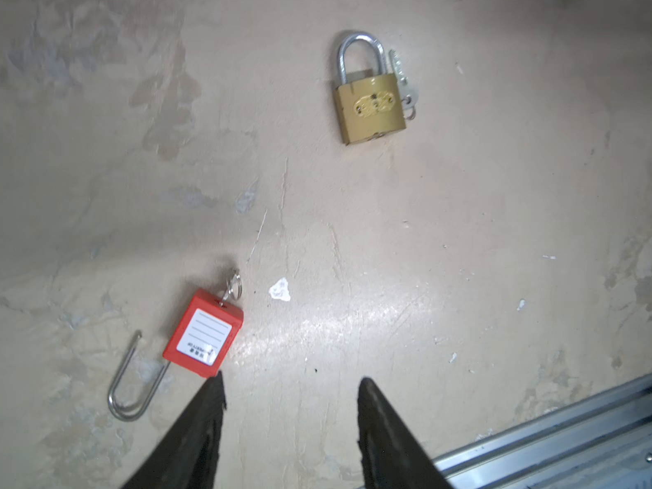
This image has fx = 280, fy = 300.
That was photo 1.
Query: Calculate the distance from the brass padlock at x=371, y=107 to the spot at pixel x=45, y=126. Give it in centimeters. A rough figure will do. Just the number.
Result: 22
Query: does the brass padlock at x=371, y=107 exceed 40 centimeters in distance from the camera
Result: No.
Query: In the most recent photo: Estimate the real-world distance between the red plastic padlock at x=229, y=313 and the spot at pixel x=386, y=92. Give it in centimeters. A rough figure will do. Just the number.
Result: 19
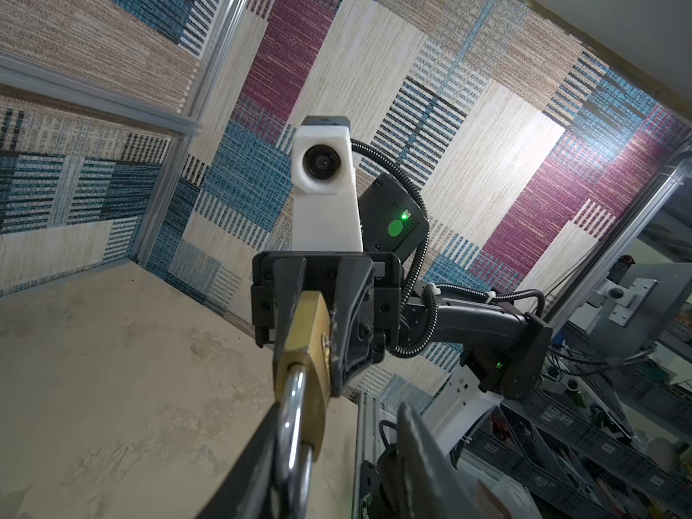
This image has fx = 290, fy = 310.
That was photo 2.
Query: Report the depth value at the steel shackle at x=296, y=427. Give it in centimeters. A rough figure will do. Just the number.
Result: 8
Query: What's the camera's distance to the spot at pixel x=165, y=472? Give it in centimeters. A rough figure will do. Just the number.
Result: 44
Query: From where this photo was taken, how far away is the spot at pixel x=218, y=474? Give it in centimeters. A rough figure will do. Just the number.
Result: 47
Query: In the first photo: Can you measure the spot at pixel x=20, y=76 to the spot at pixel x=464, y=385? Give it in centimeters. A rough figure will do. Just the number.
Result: 41
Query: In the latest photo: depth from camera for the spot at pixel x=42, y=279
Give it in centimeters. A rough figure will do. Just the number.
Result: 59
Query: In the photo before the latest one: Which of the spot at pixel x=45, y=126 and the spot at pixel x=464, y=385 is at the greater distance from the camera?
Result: spot at pixel x=464, y=385
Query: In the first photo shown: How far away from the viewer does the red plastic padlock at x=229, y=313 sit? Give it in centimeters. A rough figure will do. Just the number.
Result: 19
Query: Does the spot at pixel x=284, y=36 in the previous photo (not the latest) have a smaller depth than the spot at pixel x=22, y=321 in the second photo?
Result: Yes.
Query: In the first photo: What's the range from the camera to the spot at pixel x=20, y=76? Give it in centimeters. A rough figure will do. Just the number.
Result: 15
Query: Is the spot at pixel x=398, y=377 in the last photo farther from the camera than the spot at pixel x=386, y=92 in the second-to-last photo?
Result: Yes.
